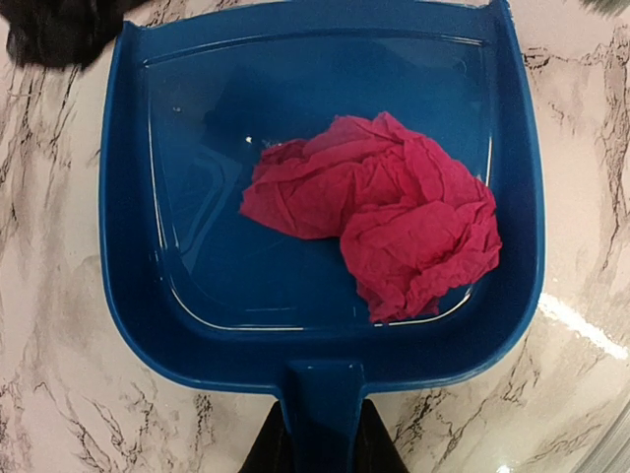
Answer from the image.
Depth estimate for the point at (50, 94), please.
10 centimeters
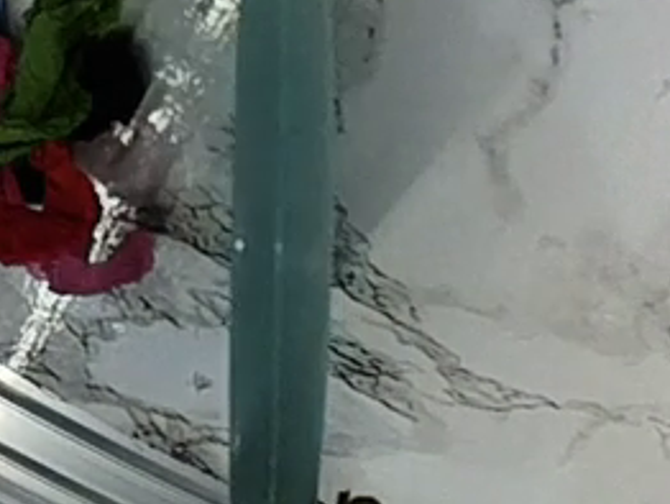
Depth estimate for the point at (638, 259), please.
22 centimeters
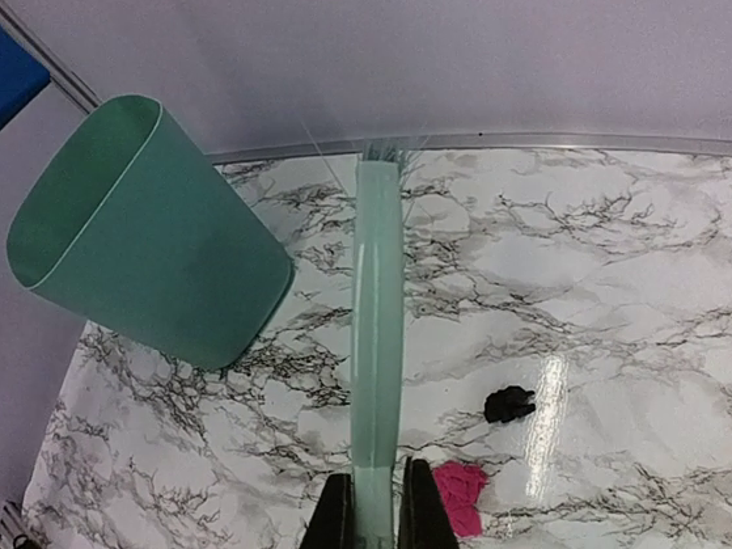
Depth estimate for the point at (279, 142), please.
69 centimeters
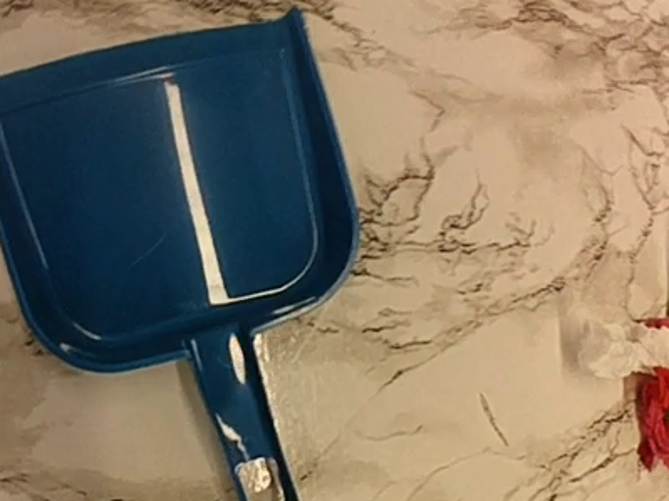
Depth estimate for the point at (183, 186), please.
19 centimeters
